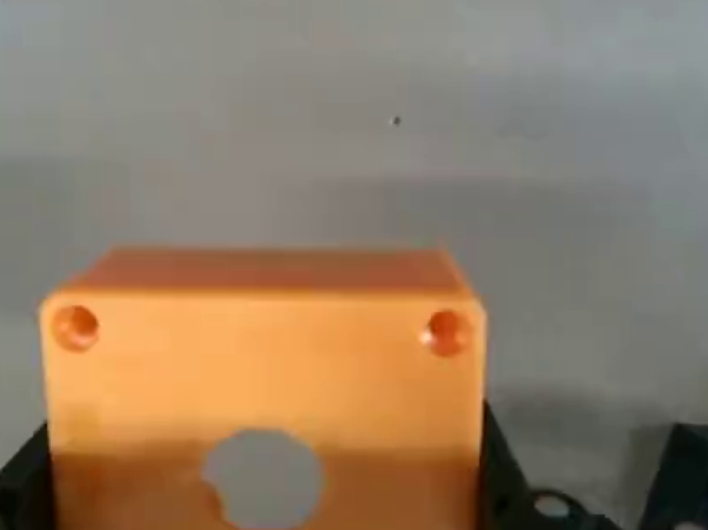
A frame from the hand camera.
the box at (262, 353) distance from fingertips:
4.8 cm
